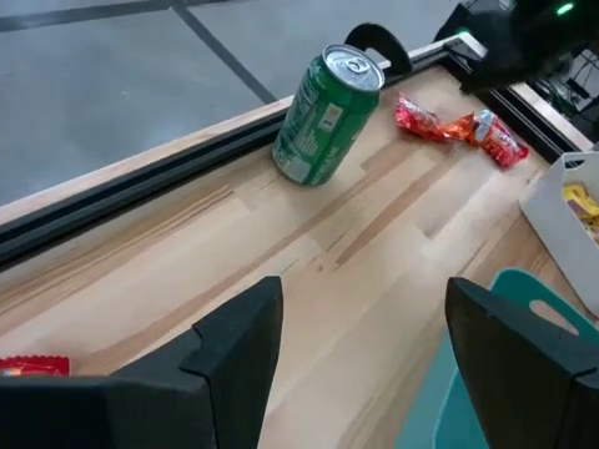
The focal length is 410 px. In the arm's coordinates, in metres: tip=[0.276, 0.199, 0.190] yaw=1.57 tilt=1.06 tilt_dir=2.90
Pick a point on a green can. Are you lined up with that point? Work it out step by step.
Green can: pixel (336, 99)
Where the gripper would land if lowered vertically: (230, 437)
Gap right in the picture ≈ 0.027 m
Gap up in the picture ≈ 0.218 m
Picture right, in the arm's axes = (cos(yaw), sin(yaw)) = (cos(1.57), sin(1.57)) = (0.001, 1.000)
Picture up, in the arm's axes = (-sin(yaw), cos(yaw)) = (-1.000, 0.001)
Move = gap right · picture right + gap up · picture up = 0.027 · (0.001, 1.000) + 0.218 · (-1.000, 0.001) = (-0.218, 0.027) m
Target = tip + move = (0.276, 0.199) + (-0.218, 0.027) = (0.058, 0.226) m
Length of the move = √((-0.218)² + 0.027²) = 0.220 m
Lined up (within 0.02 m)? 0.220 ≥ 0.02, so no
